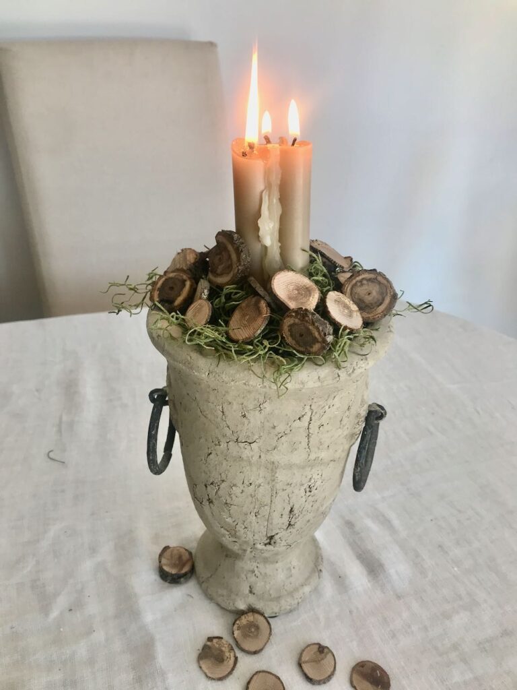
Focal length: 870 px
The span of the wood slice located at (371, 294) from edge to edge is 39 mm.
